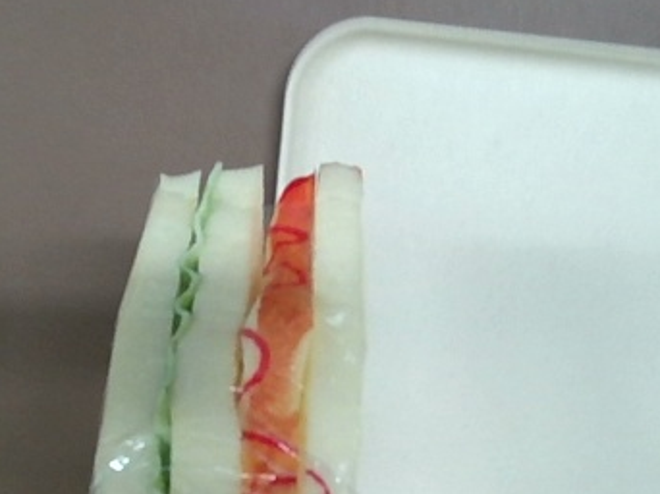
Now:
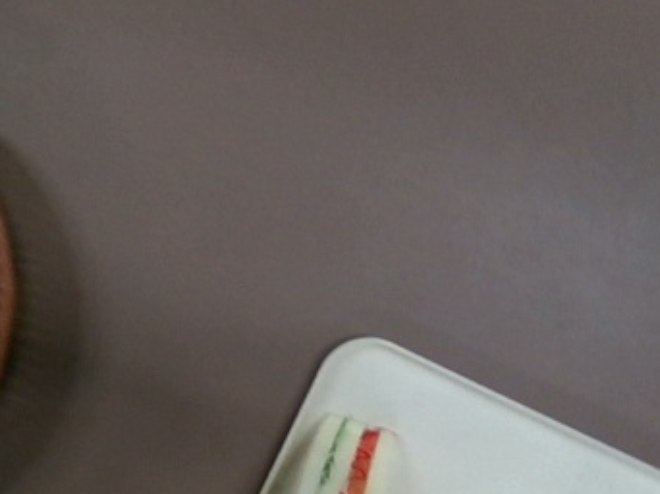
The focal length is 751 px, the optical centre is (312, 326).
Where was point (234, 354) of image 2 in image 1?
[155, 128]
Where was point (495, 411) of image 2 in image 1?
[559, 76]
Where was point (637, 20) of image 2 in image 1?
out of view
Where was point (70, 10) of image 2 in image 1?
out of view
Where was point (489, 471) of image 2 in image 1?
[577, 168]
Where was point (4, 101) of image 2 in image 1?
out of view
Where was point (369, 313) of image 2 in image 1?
out of view
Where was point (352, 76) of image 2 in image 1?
out of view
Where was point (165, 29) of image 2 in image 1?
out of view
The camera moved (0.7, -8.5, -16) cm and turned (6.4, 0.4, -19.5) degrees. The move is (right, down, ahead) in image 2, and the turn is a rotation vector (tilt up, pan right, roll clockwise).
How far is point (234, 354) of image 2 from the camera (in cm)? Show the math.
Match in image 1: (155, 128)
Lens distortion: small
Without the rotation = (155, 128) rotated by (-6.4, -0.4, 19.5) degrees = (213, 173)
Disparity in y = 173 - 354 = -181 px
Pixels from centre = 173 - 326 = -153 px
Depth = (focal length * move down - pixels from centre * move ahead) / disparity = (751 * (-8.5) - (-153) * (-16)) / (-181) = (-6383.5 - 2448) / (-181) = -8831.5 / (-181) = 48.8 cm
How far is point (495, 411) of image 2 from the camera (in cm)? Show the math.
Match in image 1: (559, 76)
Lens distortion: small
Without the rotation = (559, 76) rotated by (-6.4, -0.4, 19.5) degrees = (601, 257)
Disparity in y = 257 - 411 = -154 px
Pixels from centre = 257 - 326 = -69 px
Depth = (focal length * move down - pixels from centre * move ahead) / disparity = (751 * (-8.5) - (-69) * (-16)) / (-154) = (-6383.5 - 1104) / (-154) = -7487.5 / (-154) = 48.6 cm
